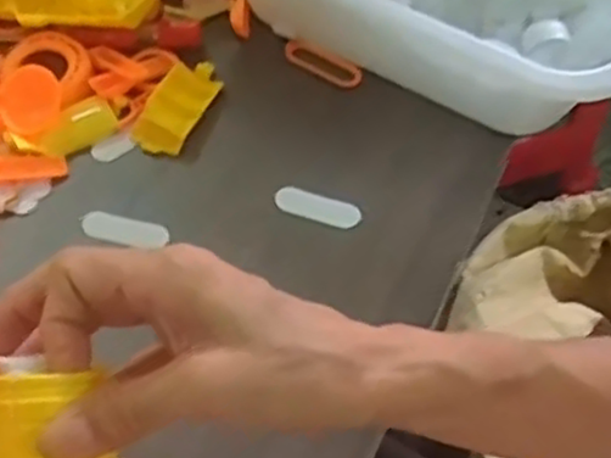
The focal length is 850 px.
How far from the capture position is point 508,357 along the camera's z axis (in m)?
0.31

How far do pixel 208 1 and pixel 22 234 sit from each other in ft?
0.68

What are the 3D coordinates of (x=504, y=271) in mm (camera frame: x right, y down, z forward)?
(201, 43, 866)

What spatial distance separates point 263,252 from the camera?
49.8cm

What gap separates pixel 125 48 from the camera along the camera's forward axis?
1.813 feet

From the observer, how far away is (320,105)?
551 millimetres

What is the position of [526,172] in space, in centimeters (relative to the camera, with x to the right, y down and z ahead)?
(36.1, -9.2, 141.0)

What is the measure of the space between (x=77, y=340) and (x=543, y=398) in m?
0.17

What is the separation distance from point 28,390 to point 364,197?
27.8 cm

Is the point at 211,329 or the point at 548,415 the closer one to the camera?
the point at 211,329

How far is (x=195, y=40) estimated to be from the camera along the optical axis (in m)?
0.56

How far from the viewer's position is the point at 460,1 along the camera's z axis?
53.3cm

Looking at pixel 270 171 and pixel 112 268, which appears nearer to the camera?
pixel 112 268

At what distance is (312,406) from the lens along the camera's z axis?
27.5 cm

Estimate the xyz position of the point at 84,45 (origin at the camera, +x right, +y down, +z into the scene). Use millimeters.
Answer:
(-146, -120, 565)

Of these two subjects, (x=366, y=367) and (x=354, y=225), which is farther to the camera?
(x=354, y=225)

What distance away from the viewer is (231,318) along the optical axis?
0.904 feet

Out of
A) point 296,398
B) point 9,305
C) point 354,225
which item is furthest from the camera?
point 354,225

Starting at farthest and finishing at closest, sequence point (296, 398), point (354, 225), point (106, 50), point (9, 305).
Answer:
1. point (106, 50)
2. point (354, 225)
3. point (9, 305)
4. point (296, 398)

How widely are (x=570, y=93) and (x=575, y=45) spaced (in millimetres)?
45

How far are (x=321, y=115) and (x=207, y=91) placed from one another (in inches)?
2.92

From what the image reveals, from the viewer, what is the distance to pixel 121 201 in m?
0.51

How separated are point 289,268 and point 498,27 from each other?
197mm
